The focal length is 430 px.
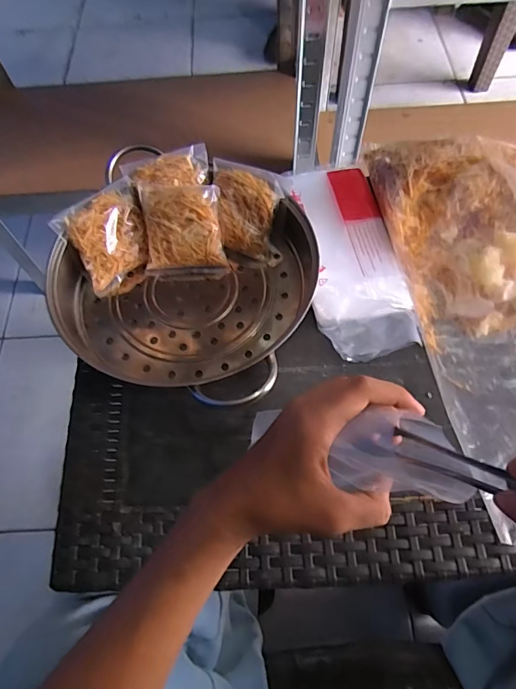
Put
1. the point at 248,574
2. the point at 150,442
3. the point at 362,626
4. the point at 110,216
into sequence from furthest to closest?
the point at 362,626 > the point at 110,216 > the point at 150,442 > the point at 248,574

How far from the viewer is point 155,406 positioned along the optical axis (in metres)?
0.422

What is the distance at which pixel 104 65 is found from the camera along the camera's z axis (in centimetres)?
135.4

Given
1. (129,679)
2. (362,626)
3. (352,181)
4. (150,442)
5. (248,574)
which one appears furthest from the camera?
(362,626)

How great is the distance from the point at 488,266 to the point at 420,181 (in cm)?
11.3

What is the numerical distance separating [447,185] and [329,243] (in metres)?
0.138

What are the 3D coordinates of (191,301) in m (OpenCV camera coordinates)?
(-0.072, -0.047, 0.473)

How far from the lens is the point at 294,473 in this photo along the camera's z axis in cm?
27.0

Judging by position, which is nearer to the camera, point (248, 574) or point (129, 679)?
point (129, 679)

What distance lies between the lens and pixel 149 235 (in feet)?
1.528

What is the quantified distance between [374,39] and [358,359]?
41.5 centimetres

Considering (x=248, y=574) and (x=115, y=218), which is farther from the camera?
(x=115, y=218)

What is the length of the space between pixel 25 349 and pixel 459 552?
89.1 cm

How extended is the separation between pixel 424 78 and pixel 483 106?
56.5 centimetres

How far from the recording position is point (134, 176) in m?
0.474

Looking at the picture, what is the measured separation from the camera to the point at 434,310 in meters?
0.450

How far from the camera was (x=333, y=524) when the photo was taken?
270mm

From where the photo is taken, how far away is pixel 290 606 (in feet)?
2.348

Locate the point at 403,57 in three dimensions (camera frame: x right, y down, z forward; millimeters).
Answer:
(470, -928, 1402)

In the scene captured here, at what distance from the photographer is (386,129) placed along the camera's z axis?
948 mm

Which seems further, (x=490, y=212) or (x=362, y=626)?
(x=362, y=626)

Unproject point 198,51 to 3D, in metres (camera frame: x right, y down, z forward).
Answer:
(-0.194, -0.961, 1.423)
